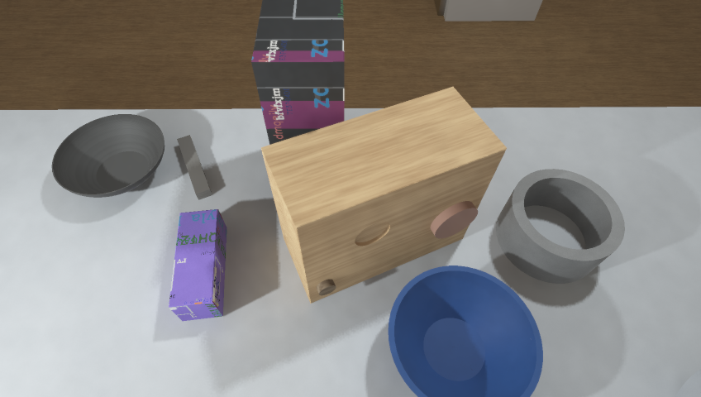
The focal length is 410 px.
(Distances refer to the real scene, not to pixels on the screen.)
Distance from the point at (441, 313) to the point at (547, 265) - 4.0 inches
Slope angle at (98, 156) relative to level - 37°
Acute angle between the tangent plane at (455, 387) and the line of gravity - 44°
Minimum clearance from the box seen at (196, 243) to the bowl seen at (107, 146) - 2.5 inches
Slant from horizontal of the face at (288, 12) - 0°
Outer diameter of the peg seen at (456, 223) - 1.6 inches
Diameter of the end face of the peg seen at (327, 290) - 0.6 inches
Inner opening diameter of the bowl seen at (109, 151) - 4.2 inches
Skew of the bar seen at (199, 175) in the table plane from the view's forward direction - 27°
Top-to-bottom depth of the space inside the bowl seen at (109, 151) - 1.2 inches
